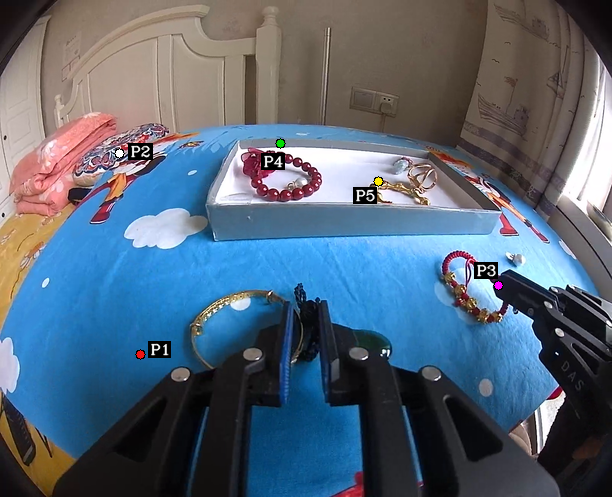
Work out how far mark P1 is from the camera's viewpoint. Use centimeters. About 10.3 cm.
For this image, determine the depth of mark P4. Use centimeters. About 29.1 cm.
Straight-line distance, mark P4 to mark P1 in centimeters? About 28.4 cm.
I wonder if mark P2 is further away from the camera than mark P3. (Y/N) Y.
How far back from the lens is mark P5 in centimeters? About 27.2 cm.
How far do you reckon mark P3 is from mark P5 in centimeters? About 18.8 cm.
